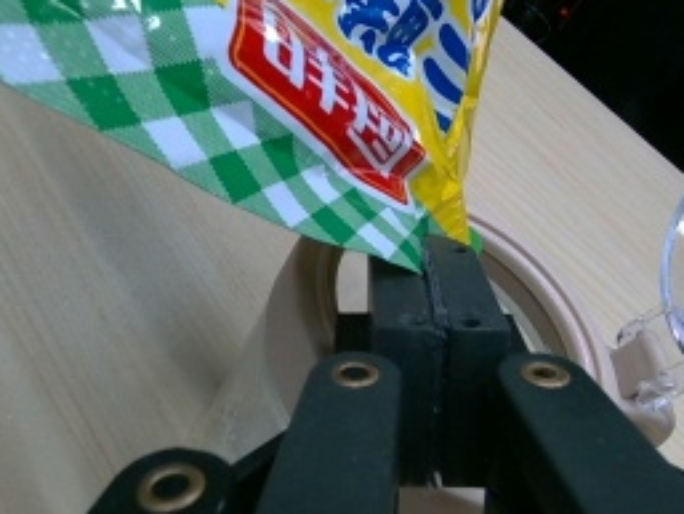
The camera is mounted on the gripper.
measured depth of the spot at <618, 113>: 1.732 m.
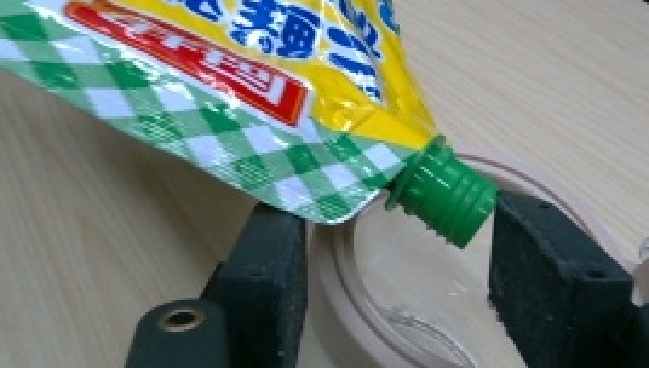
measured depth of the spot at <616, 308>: 0.068 m.
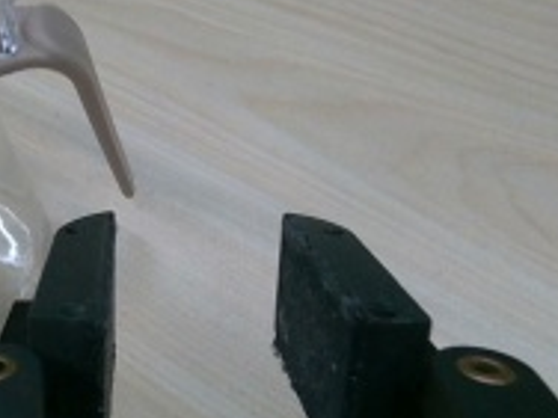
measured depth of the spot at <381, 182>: 0.229 m.
